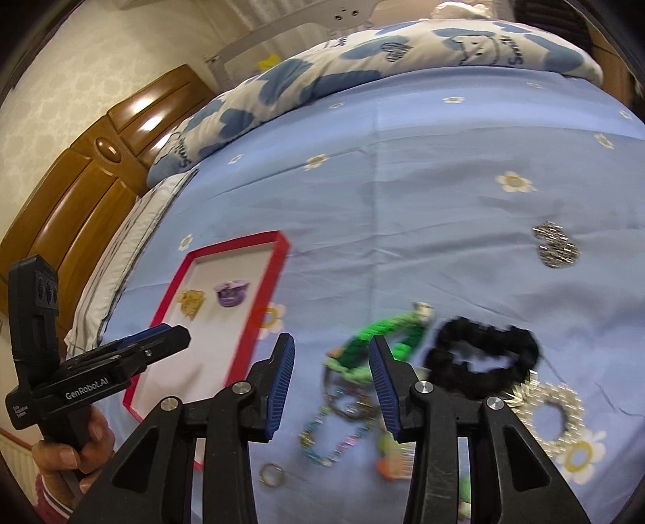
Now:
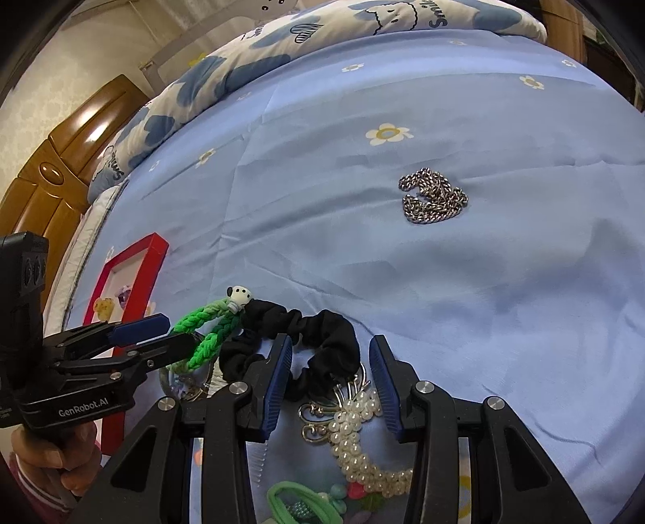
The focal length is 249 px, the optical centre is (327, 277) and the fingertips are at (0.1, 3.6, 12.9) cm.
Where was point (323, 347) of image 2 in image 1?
[515, 355]
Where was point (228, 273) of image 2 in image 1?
[394, 287]
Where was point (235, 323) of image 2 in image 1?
[426, 336]
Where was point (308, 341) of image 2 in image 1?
[502, 350]
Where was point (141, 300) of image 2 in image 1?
[265, 300]
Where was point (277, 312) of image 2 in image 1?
[477, 327]
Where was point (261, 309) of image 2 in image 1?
[467, 325]
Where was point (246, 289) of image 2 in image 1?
[431, 305]
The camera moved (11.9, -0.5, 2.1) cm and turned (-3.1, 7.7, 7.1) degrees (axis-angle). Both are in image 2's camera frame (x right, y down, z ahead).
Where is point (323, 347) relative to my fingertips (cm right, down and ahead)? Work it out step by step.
In image 1: (515, 355)
Lens distortion: too large to triangulate
Depth by eye ≈ 12.2 cm
Right of the camera ≈ -0.2 cm
Down from the camera ≈ 3.6 cm
Offset = (right, down, depth) − fingertips = (-0.2, 3.6, 12.2) − (0.1, 3.6, 12.9) = (-0.3, 0.0, -0.7) cm
Between the fingers? yes
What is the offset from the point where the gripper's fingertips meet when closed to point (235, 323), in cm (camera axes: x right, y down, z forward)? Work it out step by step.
In image 1: (426, 336)
Lens distortion: too large to triangulate
Depth by eye ≈ 16.9 cm
Right of the camera ≈ -6.7 cm
Down from the camera ≈ 3.4 cm
Offset = (right, down, depth) − fingertips = (-6.7, 3.4, 16.9) − (0.1, 3.6, 12.9) = (-6.8, -0.2, 4.0) cm
Between the fingers? no
